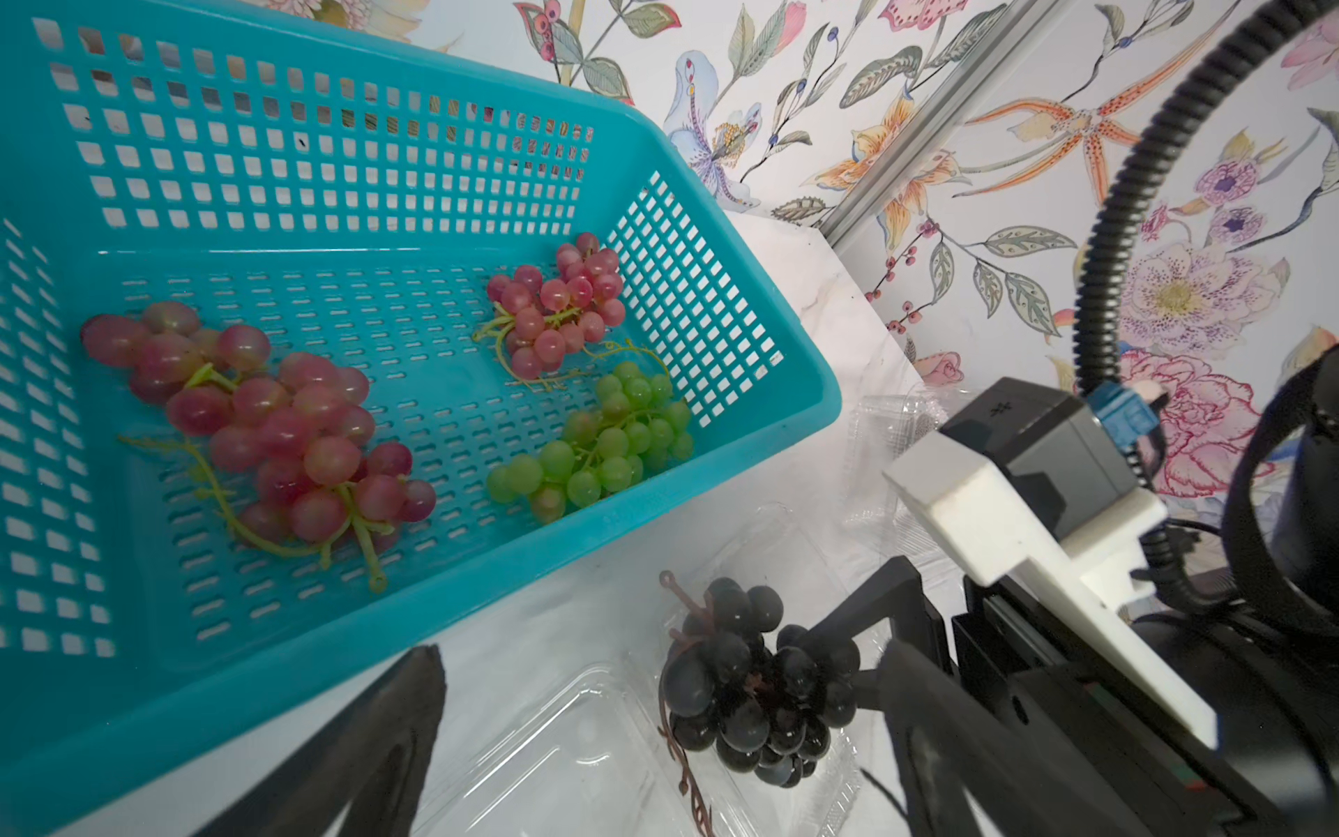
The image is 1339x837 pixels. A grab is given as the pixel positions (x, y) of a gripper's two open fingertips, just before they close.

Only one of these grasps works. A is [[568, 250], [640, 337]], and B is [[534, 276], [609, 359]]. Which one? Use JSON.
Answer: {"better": "B", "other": "off_balance"}

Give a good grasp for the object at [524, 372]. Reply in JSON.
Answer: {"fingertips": [[477, 285], [600, 359]]}

